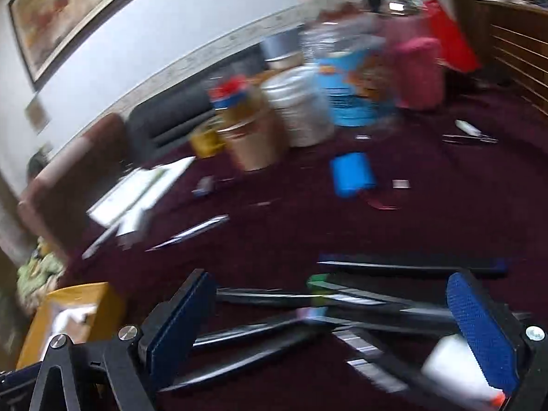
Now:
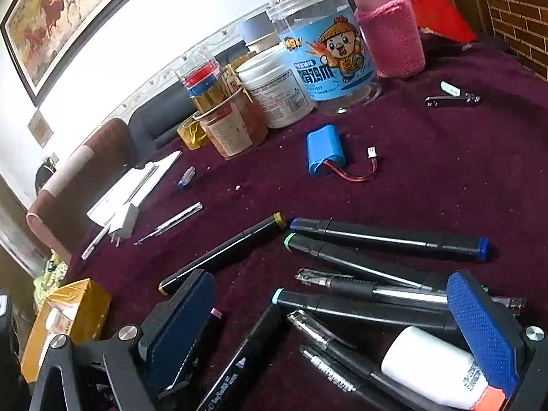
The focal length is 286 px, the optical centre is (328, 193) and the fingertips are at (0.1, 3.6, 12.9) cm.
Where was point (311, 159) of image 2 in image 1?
[340, 184]
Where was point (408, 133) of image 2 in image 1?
[430, 167]
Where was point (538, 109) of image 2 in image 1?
[547, 156]
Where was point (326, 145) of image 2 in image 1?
[358, 173]
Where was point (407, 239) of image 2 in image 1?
[434, 264]
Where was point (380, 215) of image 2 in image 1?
[405, 241]
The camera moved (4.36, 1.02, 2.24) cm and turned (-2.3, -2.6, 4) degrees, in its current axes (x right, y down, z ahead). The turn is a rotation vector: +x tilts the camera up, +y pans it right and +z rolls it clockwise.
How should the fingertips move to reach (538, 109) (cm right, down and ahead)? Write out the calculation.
In image 1: (547, 156)
Lens distortion: too large to triangulate
Depth by eye ≈ 20.0 cm
Right of the camera ≈ 19.1 cm
Down from the camera ≈ -7.7 cm
Offset = (right, down, depth) - fingertips = (19.1, -7.7, 20.0) - (0.1, 3.6, 12.9) = (19.0, -11.3, 7.1) cm
If I closed now, would that point be between the fingertips? no
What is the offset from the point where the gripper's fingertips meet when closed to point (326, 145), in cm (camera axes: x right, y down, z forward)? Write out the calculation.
In image 1: (358, 173)
Lens distortion: small
With the camera's turn undone = (358, 173) rotated by (2.3, 2.6, -4) degrees = (369, 159)
Shift in x = 369 - 326 = 43 px
Pixels from centre = 369 - 328 = 41 px
Depth = (focal length * move right - pixels from centre * move ahead) / shift = (286 * 4.36 - 41 * 2.24) / 43 = (1246.96 - 91.84) / 43 = 1155.12 / 43 = 26.9 cm
Right of the camera = (x - centre x) * depth / focal length = (326 - 328) * 26.9 / 286 = -0.2 cm
Down from the camera = (y - centre y) * depth / focal length = (145 - 193) * 26.9 / 286 = -4.5 cm
Offset = (right, down, depth) - fingertips = (-0.2, -4.5, 26.9) - (0.1, 3.6, 12.9) = (-0.3, -8.1, 14.0) cm
If I closed now, would that point be between the fingertips? no
